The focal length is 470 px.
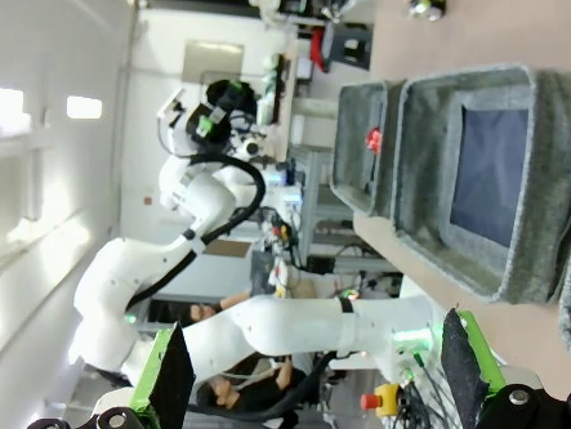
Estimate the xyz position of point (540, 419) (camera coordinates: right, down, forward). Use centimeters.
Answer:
(5.7, 4.6, 8.8)

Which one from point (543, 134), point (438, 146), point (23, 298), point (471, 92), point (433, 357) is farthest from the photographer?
point (23, 298)

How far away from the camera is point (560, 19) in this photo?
0.404 metres

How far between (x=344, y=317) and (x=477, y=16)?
60.5 cm

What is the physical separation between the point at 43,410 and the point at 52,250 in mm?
1271

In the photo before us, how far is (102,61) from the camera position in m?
4.515

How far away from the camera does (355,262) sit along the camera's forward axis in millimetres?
2567

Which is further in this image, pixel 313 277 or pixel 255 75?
pixel 255 75

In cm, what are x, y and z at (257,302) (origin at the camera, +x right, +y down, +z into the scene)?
(-5.5, 17.0, 90.6)

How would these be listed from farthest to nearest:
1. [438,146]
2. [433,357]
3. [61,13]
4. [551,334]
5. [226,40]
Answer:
[226,40]
[61,13]
[433,357]
[438,146]
[551,334]

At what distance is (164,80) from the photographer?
17.749ft

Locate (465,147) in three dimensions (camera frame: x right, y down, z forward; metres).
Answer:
(0.239, -0.089, 0.592)

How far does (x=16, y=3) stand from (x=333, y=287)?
2681mm

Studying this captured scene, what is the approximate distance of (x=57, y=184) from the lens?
3592mm

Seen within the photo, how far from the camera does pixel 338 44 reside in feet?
11.439

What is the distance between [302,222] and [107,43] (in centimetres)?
352.1

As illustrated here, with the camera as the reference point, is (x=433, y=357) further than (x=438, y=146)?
Yes

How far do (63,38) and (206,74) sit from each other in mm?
2274

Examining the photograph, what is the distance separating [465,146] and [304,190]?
1.736m

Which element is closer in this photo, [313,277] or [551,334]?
[551,334]

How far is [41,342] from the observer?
3.227 metres

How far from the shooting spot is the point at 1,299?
2.531 metres

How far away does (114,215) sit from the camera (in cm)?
541.4
